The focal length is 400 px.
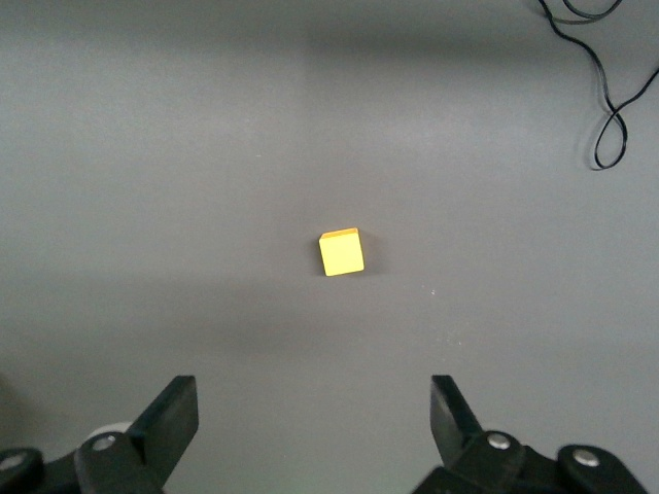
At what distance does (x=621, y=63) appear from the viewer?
50.3 cm

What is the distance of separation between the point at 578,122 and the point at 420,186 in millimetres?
219

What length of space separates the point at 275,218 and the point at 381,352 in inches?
9.82

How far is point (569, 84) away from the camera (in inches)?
20.09

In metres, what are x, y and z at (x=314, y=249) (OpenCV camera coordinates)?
(-0.025, 0.001, 0.566)

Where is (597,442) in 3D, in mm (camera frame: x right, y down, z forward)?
(401, 293, 597)

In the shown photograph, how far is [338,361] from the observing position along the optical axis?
1.951 ft

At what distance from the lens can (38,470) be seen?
0.098m

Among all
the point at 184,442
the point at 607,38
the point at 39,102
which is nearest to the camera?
the point at 184,442

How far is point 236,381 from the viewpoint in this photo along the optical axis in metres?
0.609

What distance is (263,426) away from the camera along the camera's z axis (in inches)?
24.44

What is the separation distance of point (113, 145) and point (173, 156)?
87 mm

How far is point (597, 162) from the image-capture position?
52.3 cm

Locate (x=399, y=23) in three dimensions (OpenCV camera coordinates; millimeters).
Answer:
(86, -290, 508)

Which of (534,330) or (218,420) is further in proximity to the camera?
(218,420)

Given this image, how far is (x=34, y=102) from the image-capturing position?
54.9cm

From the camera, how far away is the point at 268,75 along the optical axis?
1.729 feet

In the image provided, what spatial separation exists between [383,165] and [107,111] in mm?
388

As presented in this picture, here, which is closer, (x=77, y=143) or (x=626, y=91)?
(x=626, y=91)

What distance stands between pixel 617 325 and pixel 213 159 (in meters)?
0.617

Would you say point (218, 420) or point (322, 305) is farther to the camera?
point (218, 420)

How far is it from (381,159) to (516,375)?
373mm

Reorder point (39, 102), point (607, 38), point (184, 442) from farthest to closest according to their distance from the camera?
point (39, 102), point (607, 38), point (184, 442)
